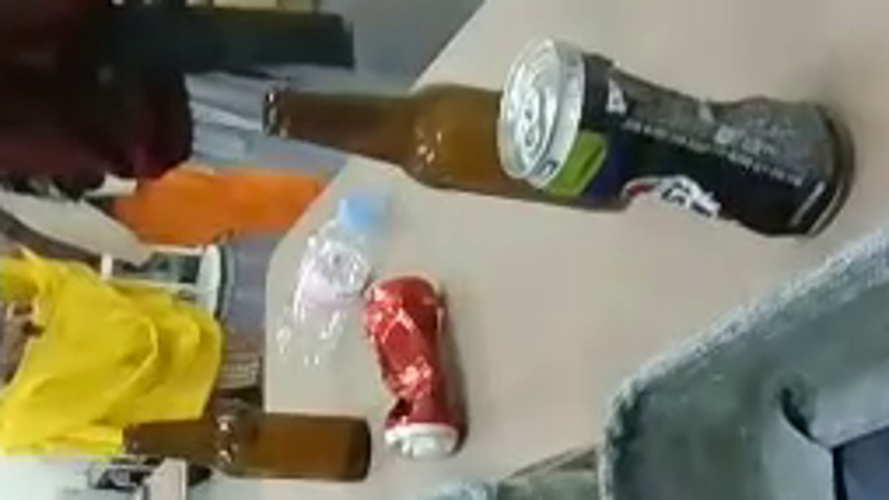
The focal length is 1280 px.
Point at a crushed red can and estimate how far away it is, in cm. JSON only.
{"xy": [411, 340], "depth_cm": 84.3}
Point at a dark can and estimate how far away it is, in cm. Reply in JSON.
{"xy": [603, 138], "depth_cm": 44.8}
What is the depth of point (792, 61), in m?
0.517
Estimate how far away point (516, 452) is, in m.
0.752
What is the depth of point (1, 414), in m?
2.714
